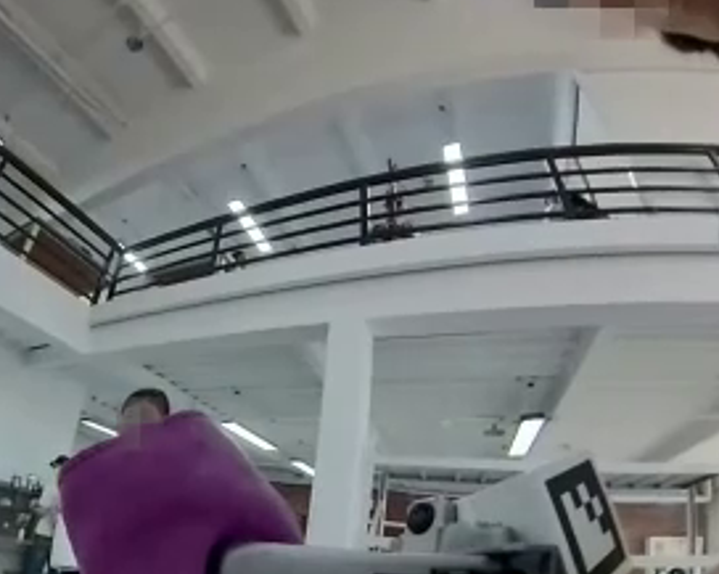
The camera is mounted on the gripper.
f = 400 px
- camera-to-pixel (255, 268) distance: 9.1 ft
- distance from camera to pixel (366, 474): 6.5 ft
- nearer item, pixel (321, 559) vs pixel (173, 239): pixel (321, 559)
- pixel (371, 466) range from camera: 6.7 ft
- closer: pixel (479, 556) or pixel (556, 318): pixel (479, 556)
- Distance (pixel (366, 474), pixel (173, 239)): 9.1 ft
